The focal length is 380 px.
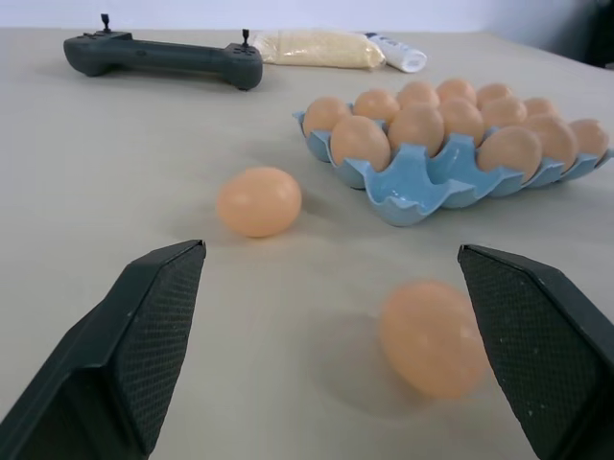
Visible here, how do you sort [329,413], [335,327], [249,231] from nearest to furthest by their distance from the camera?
[329,413] → [335,327] → [249,231]

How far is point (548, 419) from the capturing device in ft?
0.22

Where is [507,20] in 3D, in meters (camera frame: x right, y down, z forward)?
(0.463, -0.487, 0.859)

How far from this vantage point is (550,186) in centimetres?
30.3

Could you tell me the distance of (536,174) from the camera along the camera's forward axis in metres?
0.26

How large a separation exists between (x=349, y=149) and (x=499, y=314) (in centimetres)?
17.5

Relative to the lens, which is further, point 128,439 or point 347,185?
point 347,185

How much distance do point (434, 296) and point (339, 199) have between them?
133mm

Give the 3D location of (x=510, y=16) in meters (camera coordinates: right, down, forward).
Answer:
(0.472, -0.495, 0.858)

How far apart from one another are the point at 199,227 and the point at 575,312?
0.639ft

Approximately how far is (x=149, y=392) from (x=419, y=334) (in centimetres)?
9.6

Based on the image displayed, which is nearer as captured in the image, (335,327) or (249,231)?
(335,327)

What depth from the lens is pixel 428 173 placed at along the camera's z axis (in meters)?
0.26

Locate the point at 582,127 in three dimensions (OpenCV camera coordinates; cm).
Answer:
(22.2, -8.3, 29.9)

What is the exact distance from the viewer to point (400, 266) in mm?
212

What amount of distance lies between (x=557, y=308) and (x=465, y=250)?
36mm

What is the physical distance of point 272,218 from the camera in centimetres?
20.5

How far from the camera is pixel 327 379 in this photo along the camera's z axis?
0.495ft

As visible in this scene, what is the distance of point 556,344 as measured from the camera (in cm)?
6.4

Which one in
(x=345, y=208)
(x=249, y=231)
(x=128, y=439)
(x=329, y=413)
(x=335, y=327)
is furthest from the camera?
(x=345, y=208)

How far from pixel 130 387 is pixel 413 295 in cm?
10.9

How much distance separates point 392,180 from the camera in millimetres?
246

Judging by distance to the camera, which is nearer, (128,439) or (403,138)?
(128,439)
